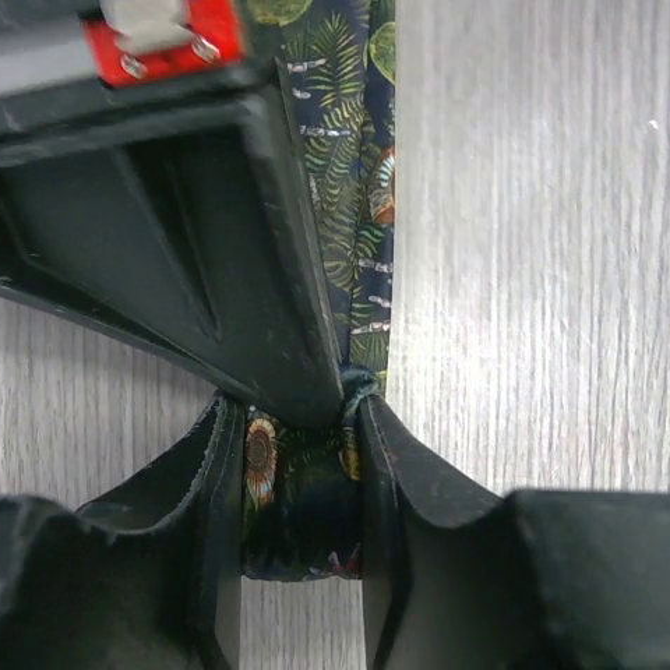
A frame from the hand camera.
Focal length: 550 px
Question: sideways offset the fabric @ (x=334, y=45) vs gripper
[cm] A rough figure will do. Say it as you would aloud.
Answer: One centimetre to the right

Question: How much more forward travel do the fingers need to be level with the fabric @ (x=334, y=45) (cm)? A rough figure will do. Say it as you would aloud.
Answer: Seven centimetres

